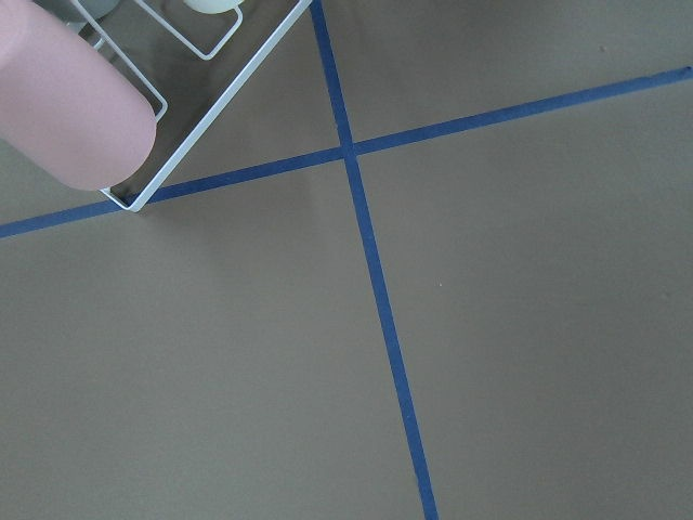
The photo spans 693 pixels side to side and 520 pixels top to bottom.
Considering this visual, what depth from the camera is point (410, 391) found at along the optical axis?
1.240 ft

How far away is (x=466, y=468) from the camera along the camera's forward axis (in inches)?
14.78

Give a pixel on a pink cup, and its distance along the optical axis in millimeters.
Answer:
[65,98], 264 millimeters

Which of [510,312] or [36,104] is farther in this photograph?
[510,312]

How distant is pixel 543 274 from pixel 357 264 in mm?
139

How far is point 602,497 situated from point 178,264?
36.3 cm

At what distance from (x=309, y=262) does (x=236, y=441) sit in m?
0.146

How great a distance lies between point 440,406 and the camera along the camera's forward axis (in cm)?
37.7

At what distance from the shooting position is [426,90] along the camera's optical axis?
1.258 feet

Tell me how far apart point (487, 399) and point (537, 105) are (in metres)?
0.224

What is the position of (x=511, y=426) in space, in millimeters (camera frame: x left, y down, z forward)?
(-123, 122, 375)

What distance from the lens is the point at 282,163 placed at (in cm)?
38.5

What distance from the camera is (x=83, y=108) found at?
275mm

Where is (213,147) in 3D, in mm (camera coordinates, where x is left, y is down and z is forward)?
(102, -88, 387)

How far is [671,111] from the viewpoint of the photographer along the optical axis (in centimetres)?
37.8

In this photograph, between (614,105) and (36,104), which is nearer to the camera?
(36,104)

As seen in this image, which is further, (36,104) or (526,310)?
(526,310)

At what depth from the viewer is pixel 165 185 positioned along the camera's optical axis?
1.271 ft
